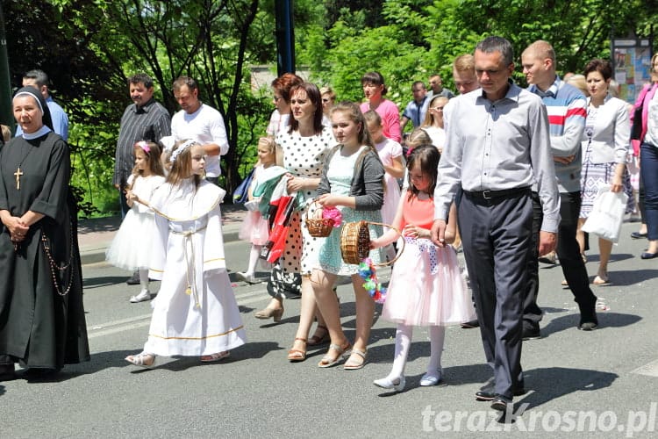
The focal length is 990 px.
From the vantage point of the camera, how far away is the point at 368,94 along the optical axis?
32.7 feet

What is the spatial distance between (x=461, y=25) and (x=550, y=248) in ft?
60.8

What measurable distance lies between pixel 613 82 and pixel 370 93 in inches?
136

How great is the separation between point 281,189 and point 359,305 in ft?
4.34

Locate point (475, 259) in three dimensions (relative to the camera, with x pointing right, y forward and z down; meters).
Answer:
(0.80, 5.43, 0.22)

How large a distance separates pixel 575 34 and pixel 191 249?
730 inches

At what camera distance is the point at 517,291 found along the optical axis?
17.4 feet

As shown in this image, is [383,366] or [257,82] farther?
[257,82]

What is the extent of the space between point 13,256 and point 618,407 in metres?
3.94

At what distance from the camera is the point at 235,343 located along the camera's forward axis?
6895mm

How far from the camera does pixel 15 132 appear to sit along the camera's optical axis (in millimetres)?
11547

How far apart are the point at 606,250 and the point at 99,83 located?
1038 centimetres

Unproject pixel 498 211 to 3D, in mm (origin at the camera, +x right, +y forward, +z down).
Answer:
(910, 5332, -45)

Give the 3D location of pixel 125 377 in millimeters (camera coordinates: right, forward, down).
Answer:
(-1359, 6656, 1054)

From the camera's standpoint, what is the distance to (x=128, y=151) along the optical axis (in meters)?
10.3

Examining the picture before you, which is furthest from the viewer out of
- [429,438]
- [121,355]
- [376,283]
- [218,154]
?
[218,154]

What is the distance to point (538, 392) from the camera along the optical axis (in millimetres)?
5762

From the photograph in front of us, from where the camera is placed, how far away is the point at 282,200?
24.6ft

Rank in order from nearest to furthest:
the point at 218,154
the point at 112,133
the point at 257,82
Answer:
the point at 218,154
the point at 112,133
the point at 257,82

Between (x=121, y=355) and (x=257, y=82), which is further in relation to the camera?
(x=257, y=82)

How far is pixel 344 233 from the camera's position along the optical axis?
5.98 metres

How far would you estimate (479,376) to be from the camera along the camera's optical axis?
6.21 metres

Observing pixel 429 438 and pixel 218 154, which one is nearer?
pixel 429 438
